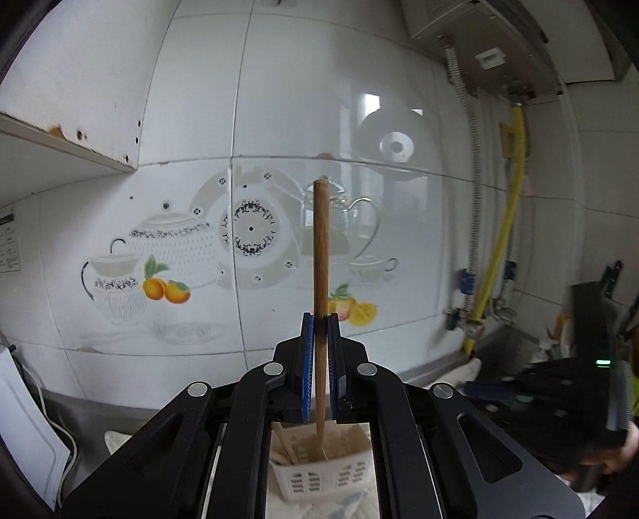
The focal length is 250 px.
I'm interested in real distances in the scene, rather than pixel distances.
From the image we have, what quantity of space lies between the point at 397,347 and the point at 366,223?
22.6 cm

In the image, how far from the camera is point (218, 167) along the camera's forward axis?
25.7cm

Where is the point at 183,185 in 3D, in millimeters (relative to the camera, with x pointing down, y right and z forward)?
(-86, -162, 247)

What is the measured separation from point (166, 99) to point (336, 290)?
1.142ft

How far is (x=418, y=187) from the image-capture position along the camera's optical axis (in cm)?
35.2

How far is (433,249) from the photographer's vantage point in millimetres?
383

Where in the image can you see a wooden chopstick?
(320, 256)

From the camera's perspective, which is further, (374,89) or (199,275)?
(374,89)

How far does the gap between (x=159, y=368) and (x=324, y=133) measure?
397mm

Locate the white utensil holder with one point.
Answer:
(320, 475)

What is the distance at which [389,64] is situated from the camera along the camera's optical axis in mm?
300

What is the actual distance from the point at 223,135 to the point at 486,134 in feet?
1.664

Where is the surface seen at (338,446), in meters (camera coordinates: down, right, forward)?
(0.278, 0.024, 0.285)

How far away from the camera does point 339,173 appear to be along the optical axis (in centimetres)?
30.8

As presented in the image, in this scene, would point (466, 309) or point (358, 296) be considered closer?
point (358, 296)

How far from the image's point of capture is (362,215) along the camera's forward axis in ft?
1.078

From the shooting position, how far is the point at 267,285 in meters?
0.303

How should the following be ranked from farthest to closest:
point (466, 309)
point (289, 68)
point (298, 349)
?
point (466, 309) > point (289, 68) > point (298, 349)

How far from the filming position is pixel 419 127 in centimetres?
33.6
